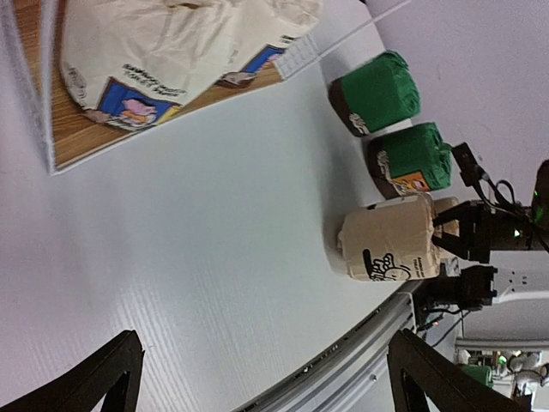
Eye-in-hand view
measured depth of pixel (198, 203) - 27.4 cm
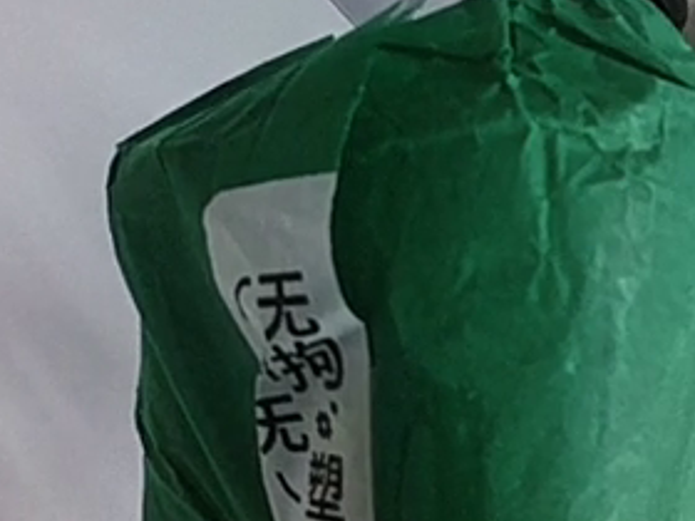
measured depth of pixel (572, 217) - 7.4 cm
